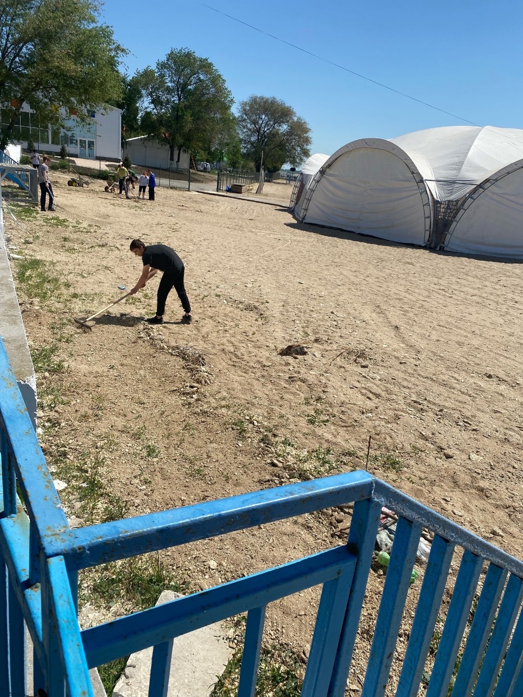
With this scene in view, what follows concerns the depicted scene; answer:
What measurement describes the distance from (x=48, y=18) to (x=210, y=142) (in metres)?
26.5

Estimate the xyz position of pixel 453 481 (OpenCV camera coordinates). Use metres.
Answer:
(1.70, 1.18, 4.58)

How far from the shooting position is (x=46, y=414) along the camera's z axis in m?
4.75

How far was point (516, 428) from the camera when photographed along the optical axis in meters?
5.64

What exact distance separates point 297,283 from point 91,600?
8836mm

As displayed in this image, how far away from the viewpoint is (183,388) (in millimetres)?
5648

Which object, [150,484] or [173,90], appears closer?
[150,484]

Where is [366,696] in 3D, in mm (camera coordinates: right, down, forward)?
(308, 1017, 1512)

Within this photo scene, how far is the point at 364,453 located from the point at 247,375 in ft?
6.13

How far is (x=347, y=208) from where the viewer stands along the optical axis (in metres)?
21.2

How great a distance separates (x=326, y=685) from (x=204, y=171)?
60.4 meters

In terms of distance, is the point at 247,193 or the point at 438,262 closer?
the point at 438,262

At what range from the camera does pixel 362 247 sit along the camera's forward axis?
17.7 m

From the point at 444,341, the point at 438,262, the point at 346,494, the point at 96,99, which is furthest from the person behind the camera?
the point at 96,99

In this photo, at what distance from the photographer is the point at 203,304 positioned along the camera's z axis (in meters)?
8.80

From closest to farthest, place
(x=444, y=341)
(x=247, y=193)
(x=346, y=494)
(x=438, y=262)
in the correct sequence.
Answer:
(x=346, y=494)
(x=444, y=341)
(x=438, y=262)
(x=247, y=193)

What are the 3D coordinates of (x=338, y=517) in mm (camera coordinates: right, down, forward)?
(581, 1275, 3902)

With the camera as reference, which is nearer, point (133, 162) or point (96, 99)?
point (96, 99)

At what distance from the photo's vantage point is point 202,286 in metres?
9.89

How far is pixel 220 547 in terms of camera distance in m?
3.51

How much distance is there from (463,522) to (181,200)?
79.1 feet

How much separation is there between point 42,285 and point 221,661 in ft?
23.3

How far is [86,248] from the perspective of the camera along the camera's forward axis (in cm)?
1165
